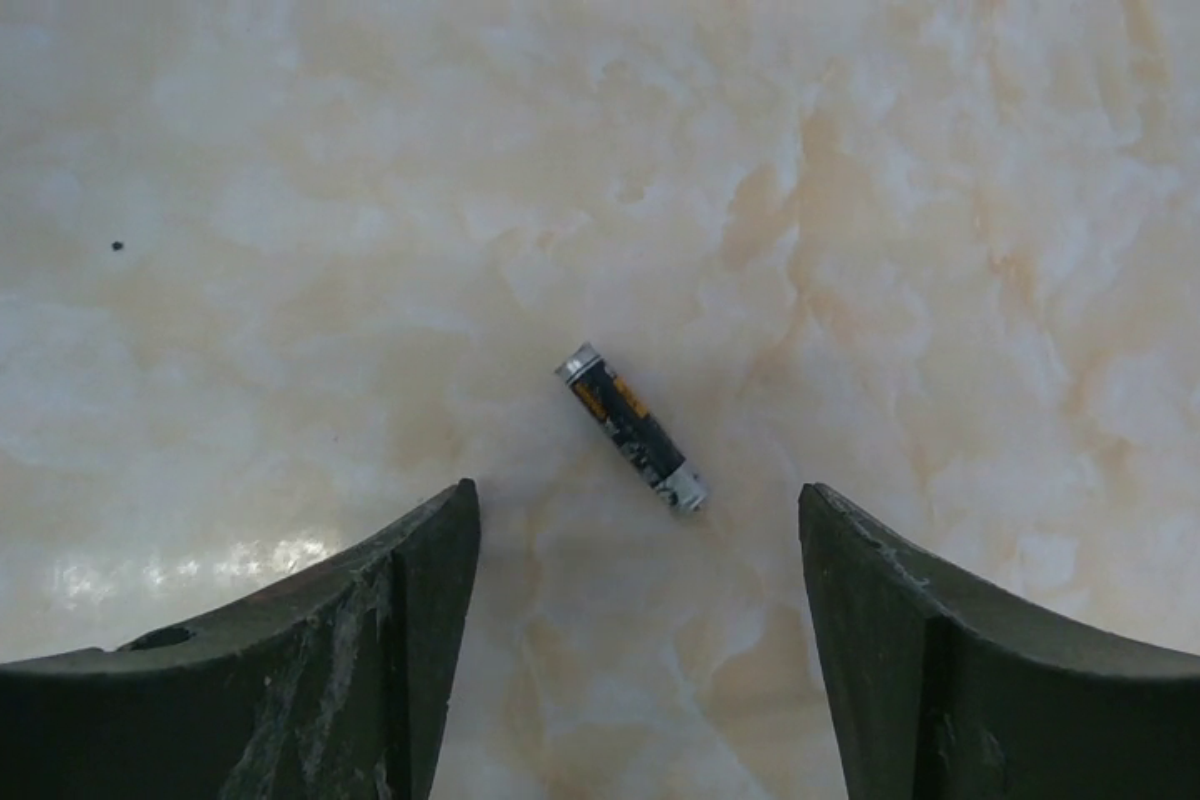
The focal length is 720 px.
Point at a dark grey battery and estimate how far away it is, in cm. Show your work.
Location: (600, 387)
Endpoints: (573, 355), (698, 509)
Size in the image = √((698 - 573)² + (509 - 355)²) = 198 px
Physical size ≈ 4.3 cm
Distance from the camera = focal length × physical size / size in the image = 720 × 4.3 / 198 = 15.6 cm
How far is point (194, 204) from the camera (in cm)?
15.0
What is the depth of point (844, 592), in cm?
11.5
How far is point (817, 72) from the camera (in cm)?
18.6
